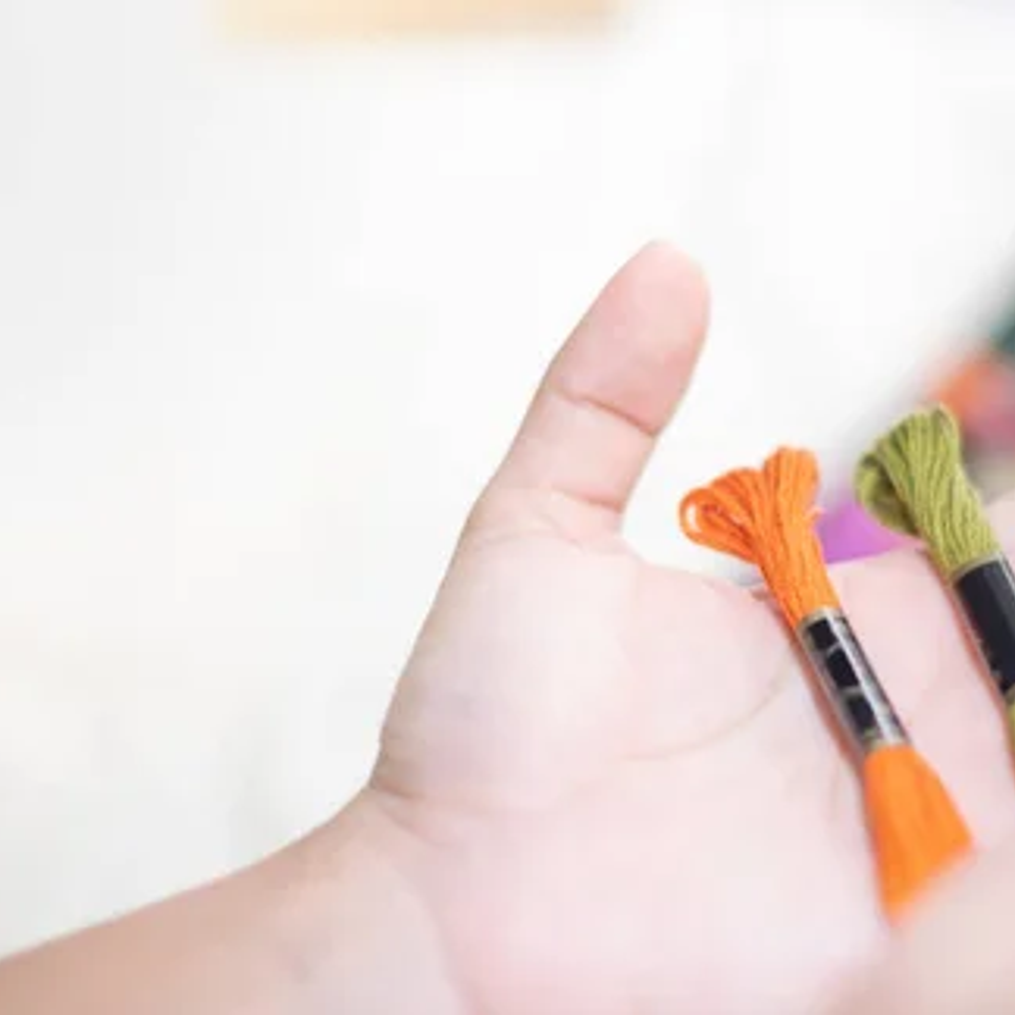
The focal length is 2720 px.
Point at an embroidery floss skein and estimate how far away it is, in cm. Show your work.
Location: (838, 662)
Opposite edges: (744, 474), (938, 875)
Span in pixels = √((938 - 744)² + (875 - 474)²) = 445 px
True span ≈ 6.7 cm
Depth = focal length · true span / span in pixels = 2720 · 6.7 / 445 = 41.0 cm
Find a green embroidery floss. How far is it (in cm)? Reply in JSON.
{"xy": [994, 615], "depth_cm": 41.5}
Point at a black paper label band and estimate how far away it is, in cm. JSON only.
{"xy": [1004, 624], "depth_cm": 41.4}
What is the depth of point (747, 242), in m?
0.570
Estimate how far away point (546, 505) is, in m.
0.404
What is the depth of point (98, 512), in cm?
50.4
